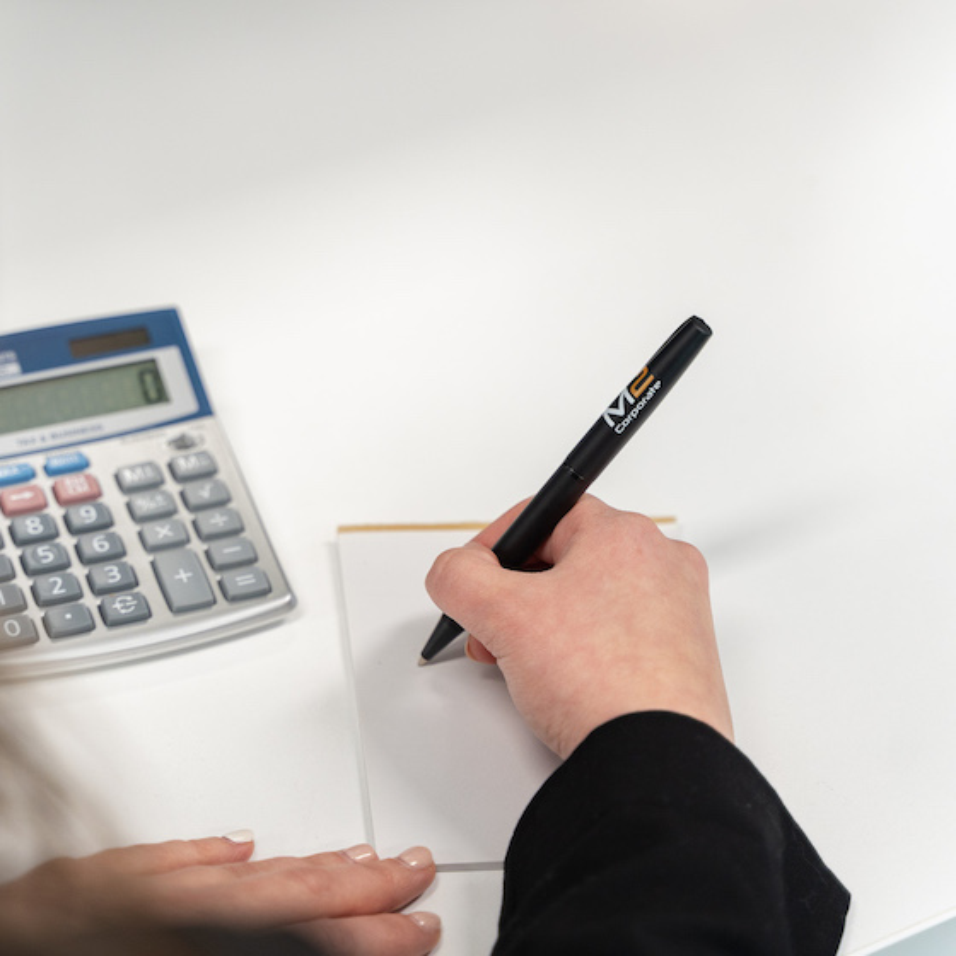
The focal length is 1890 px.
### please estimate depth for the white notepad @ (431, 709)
57.8 cm

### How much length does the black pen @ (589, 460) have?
13.5 cm

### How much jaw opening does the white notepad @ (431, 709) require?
10.7 cm

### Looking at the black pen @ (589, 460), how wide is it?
1.1 cm

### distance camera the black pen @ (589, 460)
57.7 cm

